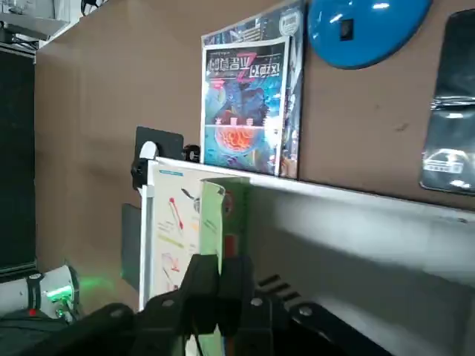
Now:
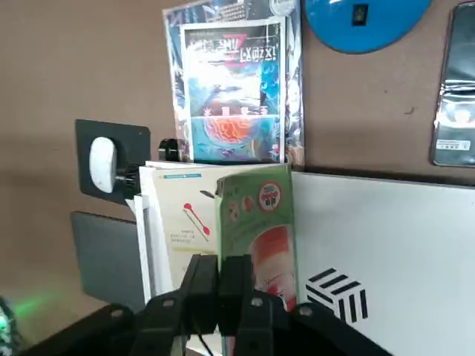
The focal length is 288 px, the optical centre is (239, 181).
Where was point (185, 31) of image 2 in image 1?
[207, 51]
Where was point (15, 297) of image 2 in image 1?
[81, 272]
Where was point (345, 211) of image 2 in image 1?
[291, 215]
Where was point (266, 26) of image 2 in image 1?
[273, 45]
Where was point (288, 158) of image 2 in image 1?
[283, 169]
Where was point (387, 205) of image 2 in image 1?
[326, 212]
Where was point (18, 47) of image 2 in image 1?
[112, 70]
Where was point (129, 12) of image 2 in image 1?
[181, 40]
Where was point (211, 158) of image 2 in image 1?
[218, 163]
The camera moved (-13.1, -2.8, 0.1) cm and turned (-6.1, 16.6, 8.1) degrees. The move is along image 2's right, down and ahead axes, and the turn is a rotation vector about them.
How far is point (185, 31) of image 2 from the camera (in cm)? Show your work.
Same point in image 1: (207, 51)
Lens distortion: small
With the camera's turn undone = (207, 51) rotated by (6.1, -16.6, -8.1) degrees = (88, 11)
Shift in x = 88 − 185 = -97 px
Pixels from centre = 88 − 239 = -151 px
Depth = (focal length × move right − pixels from centre × move ahead) / shift = (288 × (-13.1) − (-151) × 0.1) / (-97) = (-3772.8 − (-15.1)) / (-97) = -3757.7 / (-97) = 38.7 cm
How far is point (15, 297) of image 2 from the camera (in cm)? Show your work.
Same point in image 1: (81, 272)
Lens distortion: small
With the camera's turn undone = (81, 272) rotated by (6.1, -16.6, -8.1) degrees = (-26, 288)
Shift in x = -26 − 15 = -41 px
Pixels from centre = -26 − 239 = -265 px
Depth = (focal length × move right − pixels from centre × move ahead) / shift = (288 × (-13.1) − (-265) × 0.1) / (-41) = (-3772.8 − (-26.5)) / (-41) = -3746.3 / (-41) = 91.4 cm
